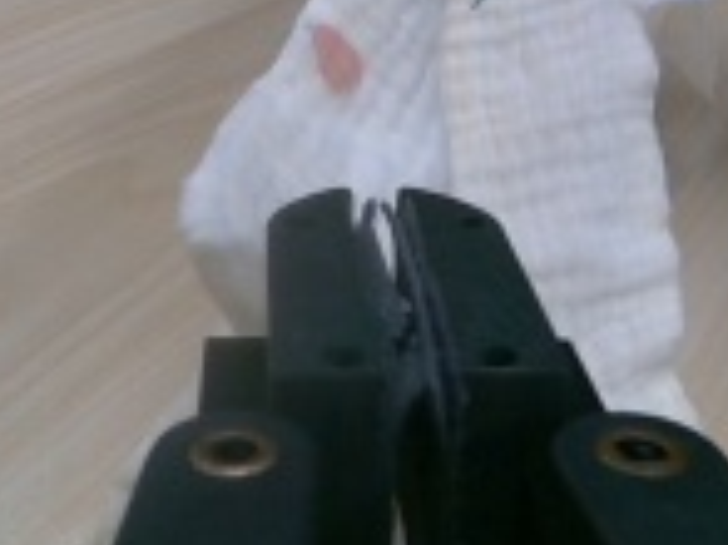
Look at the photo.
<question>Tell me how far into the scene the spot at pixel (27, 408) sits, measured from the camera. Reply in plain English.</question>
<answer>I'd say 8.8 in.</answer>
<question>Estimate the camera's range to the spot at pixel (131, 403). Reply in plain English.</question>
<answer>Its depth is about 9.2 in.</answer>
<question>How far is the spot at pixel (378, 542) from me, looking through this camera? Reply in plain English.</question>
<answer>Maybe 3.2 in.</answer>
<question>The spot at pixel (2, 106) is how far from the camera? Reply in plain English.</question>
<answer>Estimated at 11.3 in.</answer>
